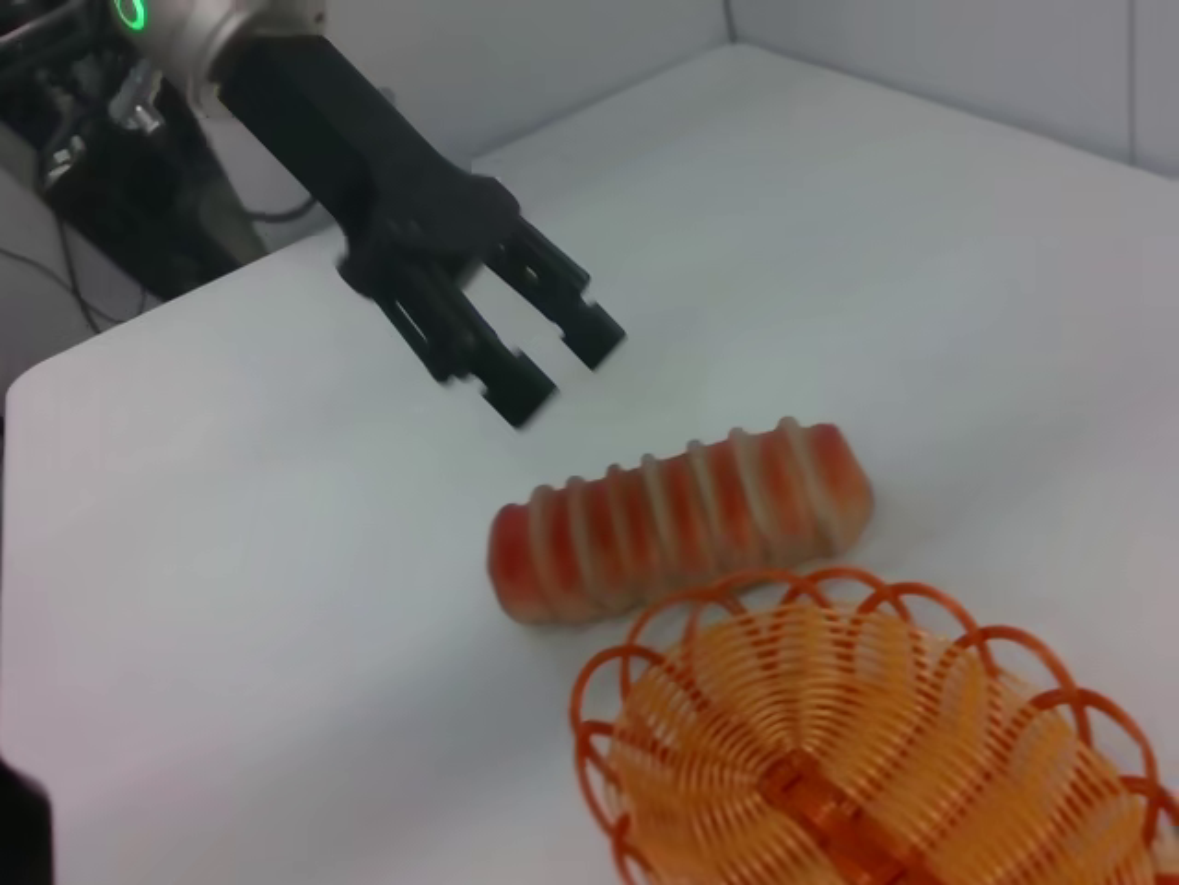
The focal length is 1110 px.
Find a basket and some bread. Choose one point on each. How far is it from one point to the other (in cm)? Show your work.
Basket: pixel (866, 756), depth ≈ 38.2 cm
Bread: pixel (682, 519), depth ≈ 46.3 cm
Difference across the image ≈ 9.4 cm
Depth difference = 46.3 - 38.2 = 8.1 cm
Straight-line distance = √(difference across the image² + depth difference²) = √(9.4² + 8.1²) = 12.4 cm
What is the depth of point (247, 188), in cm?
93.5
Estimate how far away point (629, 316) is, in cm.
68.9
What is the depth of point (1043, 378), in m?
0.524
